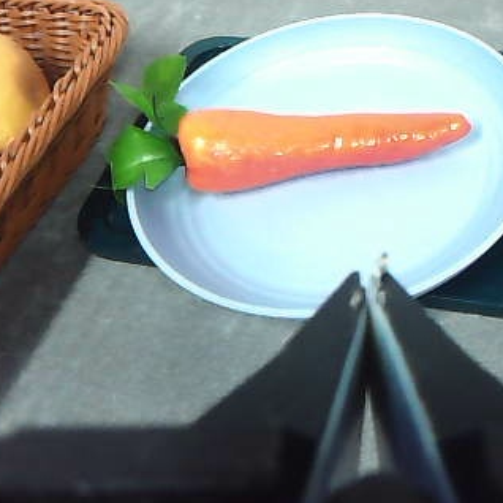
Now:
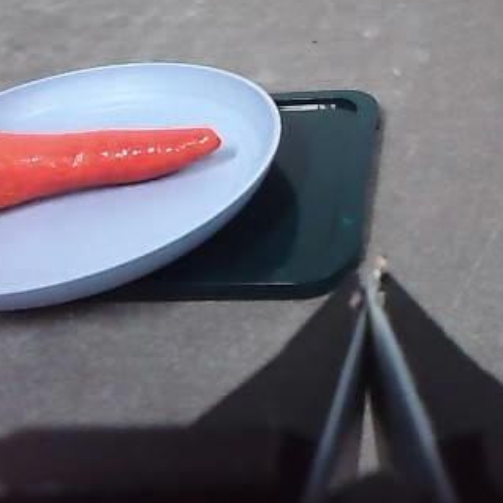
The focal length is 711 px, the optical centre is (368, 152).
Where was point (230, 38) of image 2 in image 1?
out of view
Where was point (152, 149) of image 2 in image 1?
[405, 136]
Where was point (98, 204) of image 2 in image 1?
[352, 187]
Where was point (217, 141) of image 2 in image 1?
[468, 127]
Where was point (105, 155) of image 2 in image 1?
[360, 143]
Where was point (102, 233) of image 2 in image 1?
[361, 223]
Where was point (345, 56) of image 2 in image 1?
out of view
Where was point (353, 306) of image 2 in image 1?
on the gripper
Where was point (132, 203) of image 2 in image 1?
[384, 189]
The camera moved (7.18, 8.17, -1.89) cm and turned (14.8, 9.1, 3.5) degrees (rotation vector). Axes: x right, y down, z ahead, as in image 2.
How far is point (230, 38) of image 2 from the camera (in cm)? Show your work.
Same point in image 1: out of view, so can't triangulate
Estimated depth ~ 52.0 cm
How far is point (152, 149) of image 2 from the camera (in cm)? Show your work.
Same point in image 1: (405, 136)
Lens distortion: small
Without the rotation = (405, 136) rotated by (-14.8, -9.1, -3.5) degrees = (295, 325)
Disparity in y = 325 - 149 = 176 px
Pixels from centre = 325 - 152 = 173 px
Depth = (focal length * move down - pixels from centre * move ahead) / disparity = (711 * 8.17 - 173 * (-1.89)) / 176 = (5808.87 - (-326.97)) / 176 = 6135.84 / 176 = 34.9 cm
